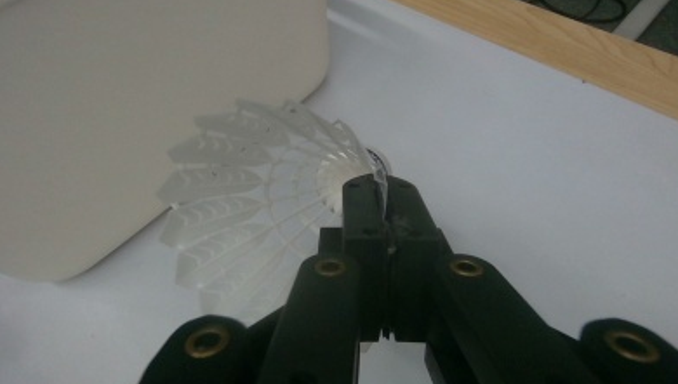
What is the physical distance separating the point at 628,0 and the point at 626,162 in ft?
4.85

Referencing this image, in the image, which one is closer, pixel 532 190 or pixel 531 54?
pixel 532 190

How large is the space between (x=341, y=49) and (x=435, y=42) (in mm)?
78

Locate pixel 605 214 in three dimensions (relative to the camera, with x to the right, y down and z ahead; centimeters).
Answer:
(15.9, 1.3, 22.4)

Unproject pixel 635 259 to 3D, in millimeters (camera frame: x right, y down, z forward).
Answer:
(165, 38, 209)

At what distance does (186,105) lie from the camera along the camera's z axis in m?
0.19

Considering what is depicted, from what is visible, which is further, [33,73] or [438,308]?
[33,73]

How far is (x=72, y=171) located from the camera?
169 mm

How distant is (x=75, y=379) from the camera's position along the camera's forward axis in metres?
0.20

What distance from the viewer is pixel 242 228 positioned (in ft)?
0.55

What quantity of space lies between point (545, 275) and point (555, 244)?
21mm

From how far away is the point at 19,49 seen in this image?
4.97 inches

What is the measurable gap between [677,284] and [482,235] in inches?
3.98

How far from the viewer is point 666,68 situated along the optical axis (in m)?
0.31

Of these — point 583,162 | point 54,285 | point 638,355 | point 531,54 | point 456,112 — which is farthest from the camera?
point 531,54

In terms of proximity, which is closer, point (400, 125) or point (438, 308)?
point (438, 308)

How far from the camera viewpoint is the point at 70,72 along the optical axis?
142mm

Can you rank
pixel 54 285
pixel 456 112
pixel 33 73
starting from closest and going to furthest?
pixel 33 73 → pixel 54 285 → pixel 456 112

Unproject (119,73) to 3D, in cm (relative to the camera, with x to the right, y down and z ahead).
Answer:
(-9.2, -5.0, 15.7)

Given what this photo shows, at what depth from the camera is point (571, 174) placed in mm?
239

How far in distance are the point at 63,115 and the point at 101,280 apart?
4.46 inches

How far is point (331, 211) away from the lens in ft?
0.52

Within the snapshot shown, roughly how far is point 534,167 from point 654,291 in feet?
0.30
